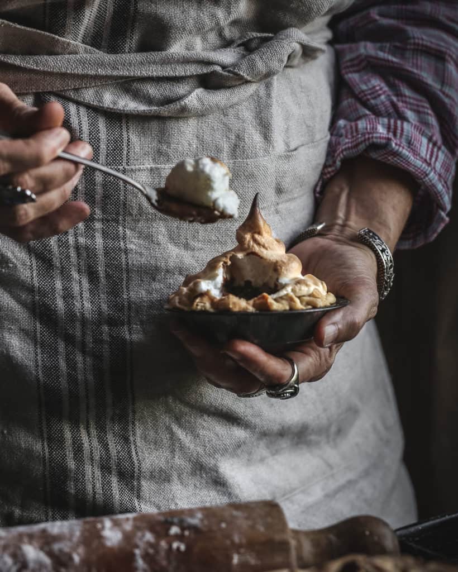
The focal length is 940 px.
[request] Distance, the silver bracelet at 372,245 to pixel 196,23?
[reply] 0.209m
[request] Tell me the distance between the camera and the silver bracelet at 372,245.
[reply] 0.705m
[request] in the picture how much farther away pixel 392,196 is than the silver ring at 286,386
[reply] 0.148m
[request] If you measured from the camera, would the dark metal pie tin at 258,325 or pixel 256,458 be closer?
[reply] the dark metal pie tin at 258,325
